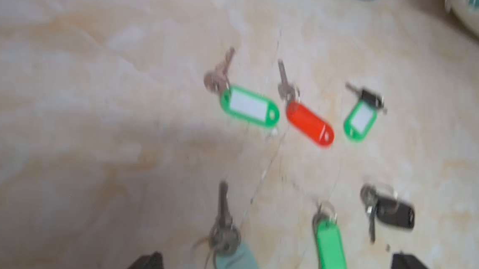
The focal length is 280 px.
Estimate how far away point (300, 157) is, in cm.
22.6
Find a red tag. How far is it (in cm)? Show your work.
Position in the image: (308, 122)
Opposite edges: (287, 107), (333, 141)
Apparent size = sqrt((333 - 287)^2 + (141 - 107)^2) = 57 px
Actual size ≈ 5.0 cm
Depth = focal length * actual size / apparent size = 280 * 5.0 / 57 = 24.6 cm
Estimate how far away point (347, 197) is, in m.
0.235
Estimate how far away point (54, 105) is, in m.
0.160
